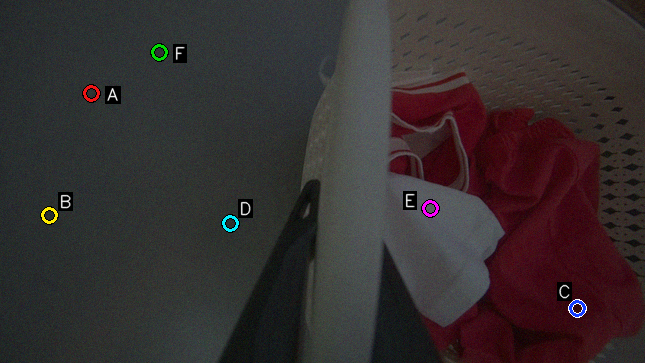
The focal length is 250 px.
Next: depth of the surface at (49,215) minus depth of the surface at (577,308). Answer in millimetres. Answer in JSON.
{"result_mm": 24}
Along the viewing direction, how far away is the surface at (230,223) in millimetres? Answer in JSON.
{"result_mm": 191}
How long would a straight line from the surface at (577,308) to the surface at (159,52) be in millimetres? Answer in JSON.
{"result_mm": 321}
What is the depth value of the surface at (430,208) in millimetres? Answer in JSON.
{"result_mm": 134}
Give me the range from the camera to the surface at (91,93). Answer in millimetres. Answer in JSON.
{"result_mm": 165}
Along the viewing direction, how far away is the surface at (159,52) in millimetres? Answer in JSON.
{"result_mm": 180}
